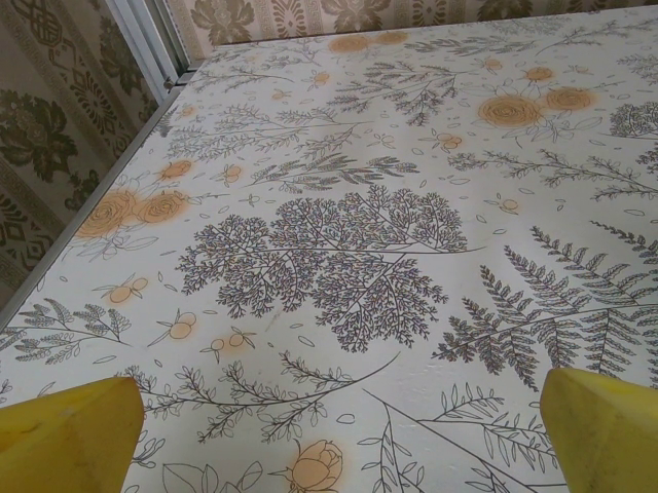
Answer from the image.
Is the point at column 559, row 340 nearer the camera than the point at column 451, row 189, or is it the reverse?

the point at column 559, row 340

How far off is the point at column 306, row 343 from whoever took this picture?

roughly 18.0 centimeters

From the camera, how far is the point at column 48, row 290?

roughly 22.6 centimeters

Which one's nearer, the point at column 316, row 310 or the point at column 295, row 220?

the point at column 316, row 310

